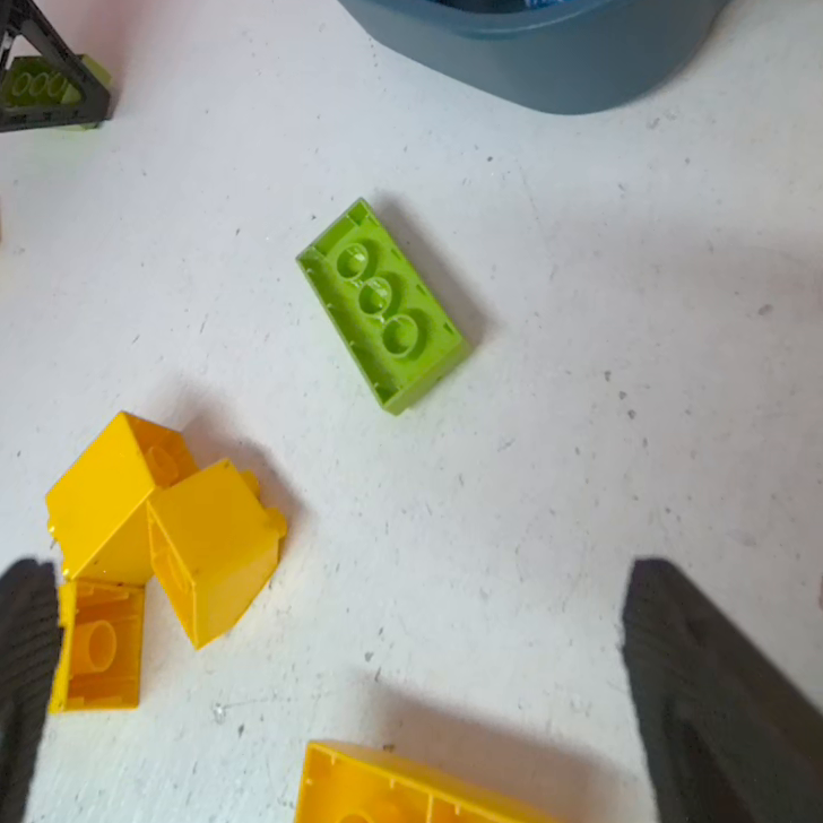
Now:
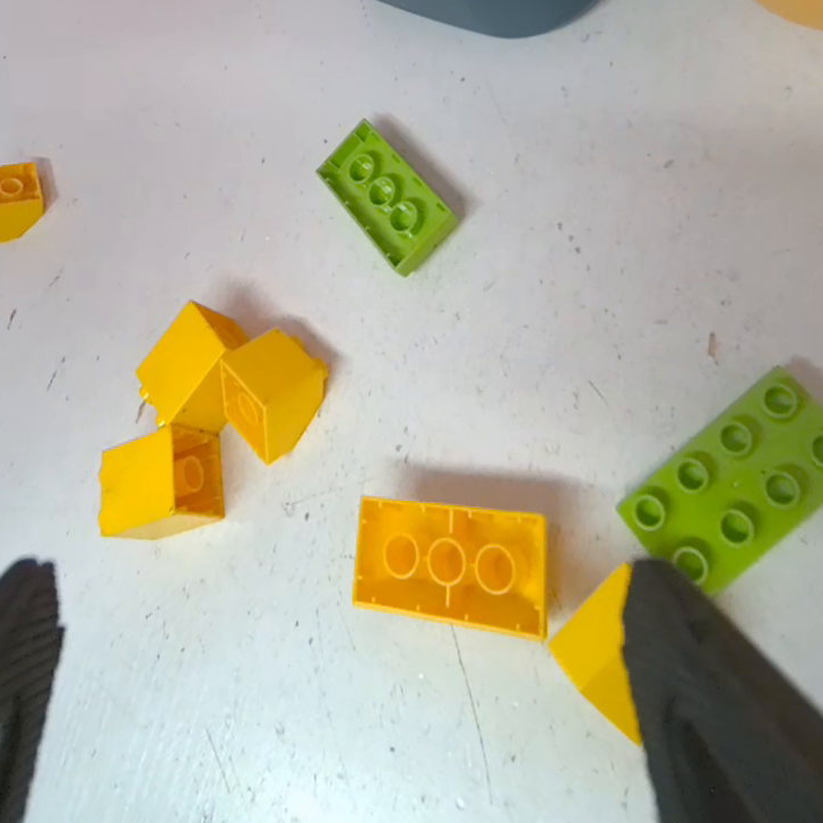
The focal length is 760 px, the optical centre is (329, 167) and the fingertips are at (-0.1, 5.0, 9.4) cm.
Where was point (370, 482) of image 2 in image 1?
[327, 699]
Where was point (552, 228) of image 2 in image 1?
[596, 377]
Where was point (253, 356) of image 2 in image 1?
[190, 500]
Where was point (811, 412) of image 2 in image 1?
out of view
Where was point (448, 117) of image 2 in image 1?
[468, 205]
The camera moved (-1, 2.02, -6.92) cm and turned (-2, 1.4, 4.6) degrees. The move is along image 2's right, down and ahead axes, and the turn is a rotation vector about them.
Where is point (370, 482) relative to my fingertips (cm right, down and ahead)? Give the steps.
Same point in image 1: (327, 699)
Lens distortion: small
Corrected for the turn = (327, 699) rotated by (2, -1.4, -4.6) degrees = (349, 659)
Parallax in y = 659 - 482 = 177 px
Pixels from centre = 659 - 167 = 492 px
Depth = (focal length * move down - pixels from centre * move ahead) / parallax = (760 * 2.02 - 492 * (-6.92)) / 177 = (1535.2 - (-3404.64)) / 177 = 4939.84 / 177 = 27.9 cm
Right of the camera ≈ 1.5 cm
Down from the camera ≈ 10.8 cm
Offset = (right, down, depth) - fingertips = (1.5, 10.8, 27.9) - (-0.1, 5.0, 9.4) = (1.6, 5.8, 18.5) cm
Between the fingers? no
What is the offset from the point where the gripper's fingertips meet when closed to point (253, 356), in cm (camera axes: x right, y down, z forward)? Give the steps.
Same point in image 1: (190, 500)
Lens distortion: small
Corrected for the turn = (190, 500) rotated by (2, -1.4, -4.6) degrees = (199, 481)
Parallax in y = 481 - 356 = 125 px
Pixels from centre = 481 - 167 = 314 px
Depth = (focal length * move down - pixels from centre * move ahead) / parallax = (760 * 2.02 - 314 * (-6.92)) / 125 = (1535.2 - (-2172.88)) / 125 = 3708.08 / 125 = 29.7 cm
Right of the camera ≈ -3.0 cm
Down from the camera ≈ 6.9 cm
Offset = (right, down, depth) - fingertips = (-3.0, 6.9, 29.7) - (-0.1, 5.0, 9.4) = (-2.9, 1.9, 20.3) cm
Between the fingers? no
